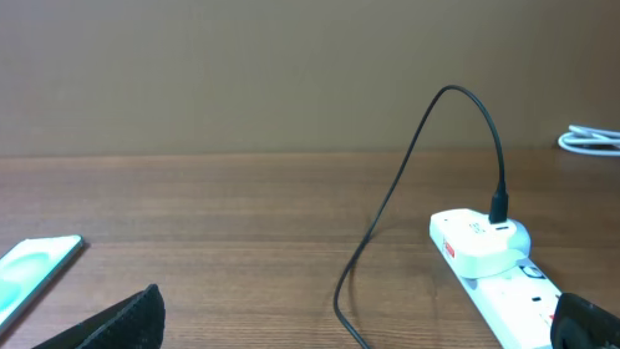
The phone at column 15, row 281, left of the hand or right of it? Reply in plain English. Relative to the gripper, the phone at column 15, row 281 is on the left.
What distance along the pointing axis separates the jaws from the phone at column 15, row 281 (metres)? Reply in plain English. The approach-axis offset between the TCP and the phone at column 15, row 281 is 0.218 metres.
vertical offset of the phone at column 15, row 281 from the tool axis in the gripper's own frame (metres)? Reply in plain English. The up/down move of the end effector in its own frame that lines it up with the phone at column 15, row 281 is 0.182 metres down.
